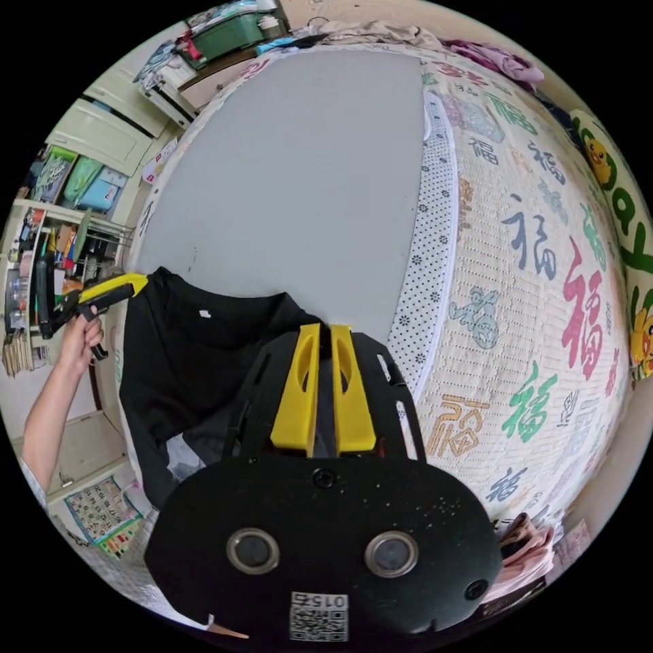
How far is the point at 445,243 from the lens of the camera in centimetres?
15.4

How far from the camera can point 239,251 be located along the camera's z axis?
0.616 ft

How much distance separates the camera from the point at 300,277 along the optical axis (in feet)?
0.584

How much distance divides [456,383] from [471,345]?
40mm

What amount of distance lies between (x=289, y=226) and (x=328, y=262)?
0.059 metres

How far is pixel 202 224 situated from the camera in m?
0.195

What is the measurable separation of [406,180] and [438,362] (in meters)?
0.189

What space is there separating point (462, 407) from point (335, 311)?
0.530ft

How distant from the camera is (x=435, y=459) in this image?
0.163 m

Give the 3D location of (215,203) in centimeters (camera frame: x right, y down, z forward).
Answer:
(-14.5, -16.9, 19.1)

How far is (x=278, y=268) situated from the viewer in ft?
0.595

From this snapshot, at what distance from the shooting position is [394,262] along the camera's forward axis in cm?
16.2

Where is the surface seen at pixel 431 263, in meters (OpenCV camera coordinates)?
(0.096, -0.065, 0.156)

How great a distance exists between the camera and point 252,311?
185 millimetres

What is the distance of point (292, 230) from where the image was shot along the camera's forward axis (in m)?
0.177

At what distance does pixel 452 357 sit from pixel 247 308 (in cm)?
20.9

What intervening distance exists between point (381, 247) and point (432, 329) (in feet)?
0.290

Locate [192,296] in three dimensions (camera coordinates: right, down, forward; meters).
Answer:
(-0.166, -0.045, 0.198)

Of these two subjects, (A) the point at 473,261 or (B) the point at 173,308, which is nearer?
(A) the point at 473,261
